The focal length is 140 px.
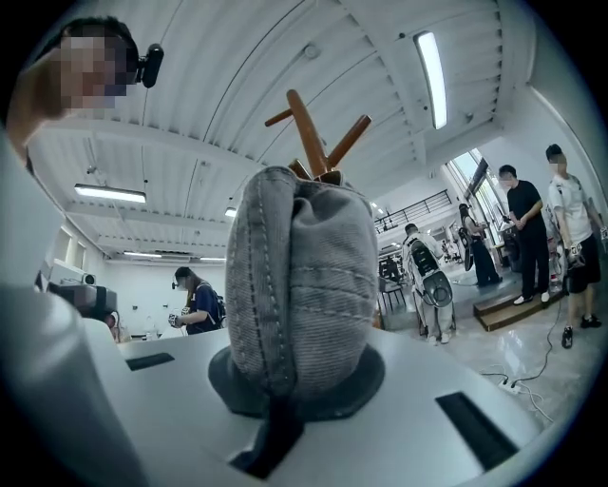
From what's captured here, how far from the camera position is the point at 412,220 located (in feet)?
17.19

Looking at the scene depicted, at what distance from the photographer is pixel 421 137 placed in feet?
4.53

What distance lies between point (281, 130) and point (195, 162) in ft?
3.93

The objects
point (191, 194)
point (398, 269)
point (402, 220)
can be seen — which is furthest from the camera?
point (402, 220)

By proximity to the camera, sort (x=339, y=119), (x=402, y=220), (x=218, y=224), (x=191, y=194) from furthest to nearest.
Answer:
(x=402, y=220)
(x=218, y=224)
(x=191, y=194)
(x=339, y=119)

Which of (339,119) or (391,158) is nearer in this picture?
(339,119)

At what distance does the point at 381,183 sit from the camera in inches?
104.80

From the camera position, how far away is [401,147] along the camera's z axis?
1827 mm

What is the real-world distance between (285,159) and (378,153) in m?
1.49

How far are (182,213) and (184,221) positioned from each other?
219 millimetres

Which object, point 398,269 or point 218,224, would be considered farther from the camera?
point 398,269

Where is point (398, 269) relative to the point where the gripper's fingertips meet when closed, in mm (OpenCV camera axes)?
(3109, 876, 4072)

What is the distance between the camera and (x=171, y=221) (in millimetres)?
2341

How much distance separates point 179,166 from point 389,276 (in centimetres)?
573.8

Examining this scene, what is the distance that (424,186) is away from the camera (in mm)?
4486

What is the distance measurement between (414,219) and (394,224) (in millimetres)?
910

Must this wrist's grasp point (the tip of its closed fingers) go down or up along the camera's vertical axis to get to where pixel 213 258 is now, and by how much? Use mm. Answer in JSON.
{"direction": "down", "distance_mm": 490}

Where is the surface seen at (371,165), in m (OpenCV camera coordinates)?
(1.196, -1.332, 2.227)

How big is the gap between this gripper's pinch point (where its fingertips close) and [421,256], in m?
2.00

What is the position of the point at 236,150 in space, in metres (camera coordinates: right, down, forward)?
(-0.853, -1.136, 1.525)

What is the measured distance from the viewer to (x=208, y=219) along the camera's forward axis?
287.2 centimetres

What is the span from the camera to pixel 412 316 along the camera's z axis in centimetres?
207.7

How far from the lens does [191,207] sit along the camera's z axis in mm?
2325

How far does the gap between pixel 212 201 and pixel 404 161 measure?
362.3 cm

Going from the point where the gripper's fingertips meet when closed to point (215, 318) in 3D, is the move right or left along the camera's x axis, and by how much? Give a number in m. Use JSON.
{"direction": "left", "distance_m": 0.935}

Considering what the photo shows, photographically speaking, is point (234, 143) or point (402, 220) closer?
point (234, 143)

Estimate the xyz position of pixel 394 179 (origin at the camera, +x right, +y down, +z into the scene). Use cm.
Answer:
(181.2, -124.3, 246.3)
